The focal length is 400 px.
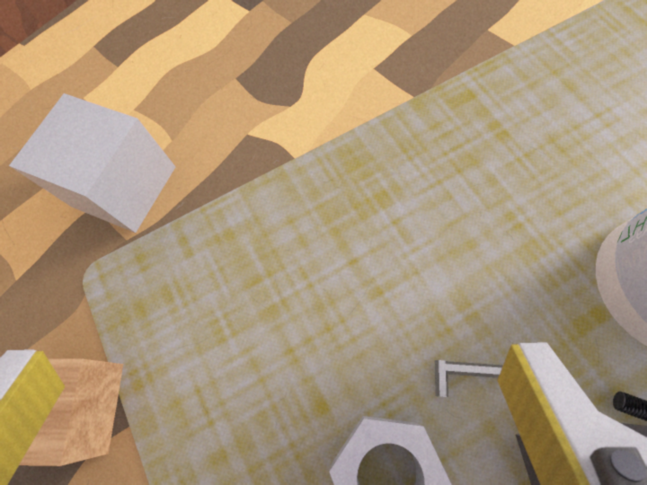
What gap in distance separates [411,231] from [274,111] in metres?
0.104

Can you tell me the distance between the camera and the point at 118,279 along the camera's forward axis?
7.90 inches

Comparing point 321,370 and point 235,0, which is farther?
point 235,0

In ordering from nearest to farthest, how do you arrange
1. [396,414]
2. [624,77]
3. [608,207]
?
[396,414]
[608,207]
[624,77]

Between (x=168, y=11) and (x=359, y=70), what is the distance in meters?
0.136

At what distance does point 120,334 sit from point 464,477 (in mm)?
163

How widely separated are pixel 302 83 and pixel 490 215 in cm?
12.9

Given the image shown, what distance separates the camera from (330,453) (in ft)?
0.549

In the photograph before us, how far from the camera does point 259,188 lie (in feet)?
0.700

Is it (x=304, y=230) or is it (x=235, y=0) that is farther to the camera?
(x=235, y=0)

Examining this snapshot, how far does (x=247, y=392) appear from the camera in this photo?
7.00 inches

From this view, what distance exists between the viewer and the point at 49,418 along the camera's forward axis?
15.0cm

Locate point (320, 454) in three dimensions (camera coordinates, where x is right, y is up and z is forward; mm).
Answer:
(-1, -88, 168)

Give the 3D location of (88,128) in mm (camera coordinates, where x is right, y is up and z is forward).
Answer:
(-107, 52, 183)

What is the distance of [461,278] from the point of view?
0.189m

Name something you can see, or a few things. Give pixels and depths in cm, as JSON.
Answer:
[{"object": "nut", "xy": [388, 434], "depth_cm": 15.0}, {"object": "hex key", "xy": [460, 370], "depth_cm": 17.1}, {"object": "block", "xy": [78, 414], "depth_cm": 15.5}]

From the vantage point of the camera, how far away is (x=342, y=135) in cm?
22.1

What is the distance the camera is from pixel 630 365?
0.171 meters
